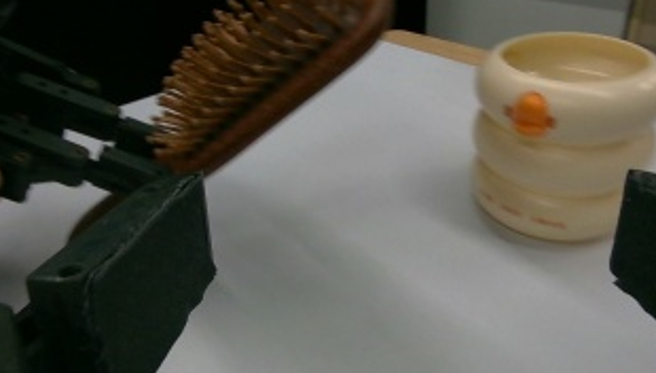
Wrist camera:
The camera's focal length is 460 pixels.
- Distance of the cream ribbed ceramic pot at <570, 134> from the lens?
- 21.5 cm
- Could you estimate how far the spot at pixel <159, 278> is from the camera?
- 8.0 cm
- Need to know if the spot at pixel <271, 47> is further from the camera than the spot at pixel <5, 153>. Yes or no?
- no
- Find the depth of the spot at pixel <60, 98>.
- 24.7 cm
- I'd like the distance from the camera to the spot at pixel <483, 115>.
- 26.7 cm
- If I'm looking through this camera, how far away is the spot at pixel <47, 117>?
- 25.3 cm
